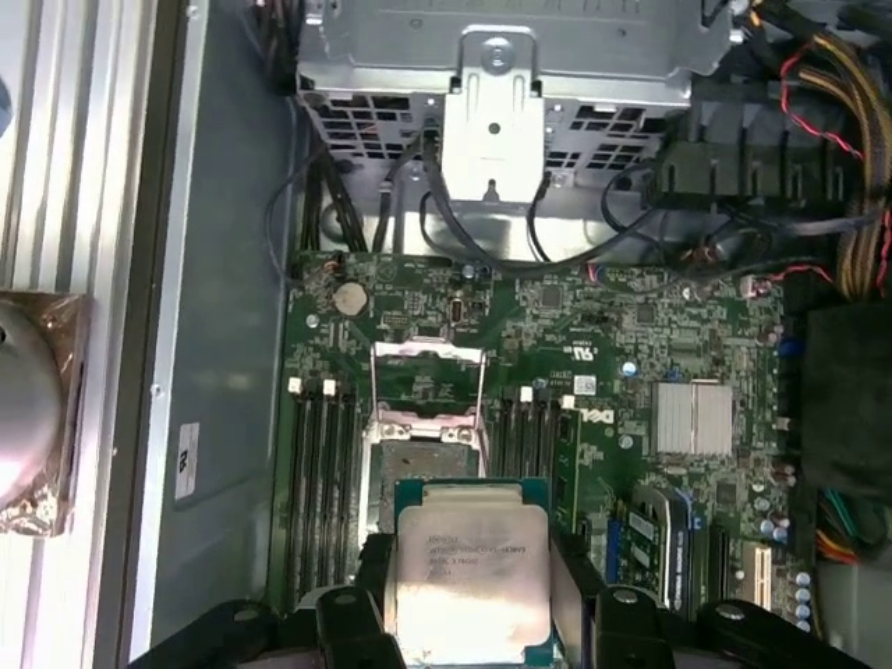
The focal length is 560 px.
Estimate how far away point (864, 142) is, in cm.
24.6
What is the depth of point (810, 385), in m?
0.302
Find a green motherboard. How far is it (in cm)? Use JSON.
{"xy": [600, 382], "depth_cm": 33.6}
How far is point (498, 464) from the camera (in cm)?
33.0
